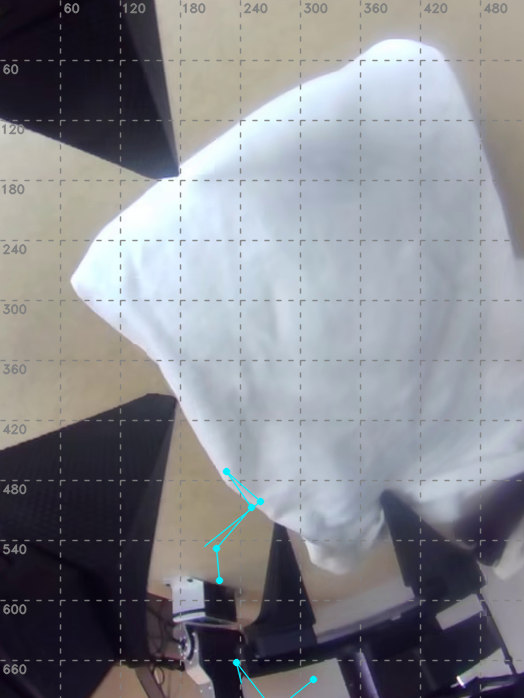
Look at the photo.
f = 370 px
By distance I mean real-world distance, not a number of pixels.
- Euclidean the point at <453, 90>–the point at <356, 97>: 4.8 cm
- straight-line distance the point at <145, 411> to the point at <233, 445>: 6.4 cm
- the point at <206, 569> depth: 39.8 cm
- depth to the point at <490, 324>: 17.1 cm
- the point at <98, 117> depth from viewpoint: 6.4 cm
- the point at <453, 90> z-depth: 11.2 cm
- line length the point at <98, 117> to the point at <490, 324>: 19.8 cm
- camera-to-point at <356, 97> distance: 11.3 cm
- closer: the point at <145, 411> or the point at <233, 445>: the point at <145, 411>
